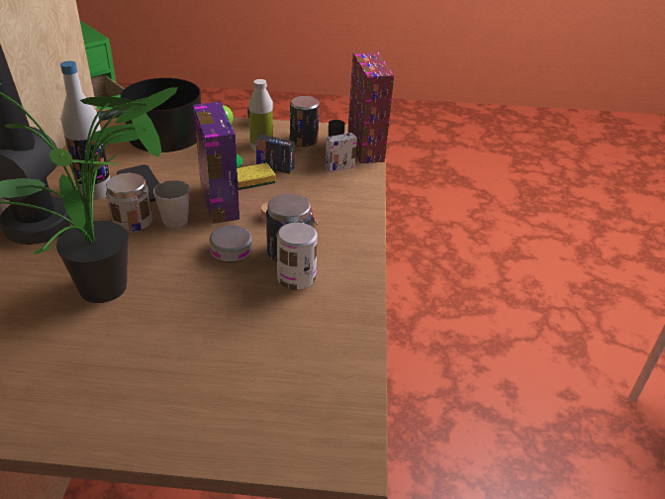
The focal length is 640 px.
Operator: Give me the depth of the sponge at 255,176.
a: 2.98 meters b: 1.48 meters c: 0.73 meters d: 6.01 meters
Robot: b
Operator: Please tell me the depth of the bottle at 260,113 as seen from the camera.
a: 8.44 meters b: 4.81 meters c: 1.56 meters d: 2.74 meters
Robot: c
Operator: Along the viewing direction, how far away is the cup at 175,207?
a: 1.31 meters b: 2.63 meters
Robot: a
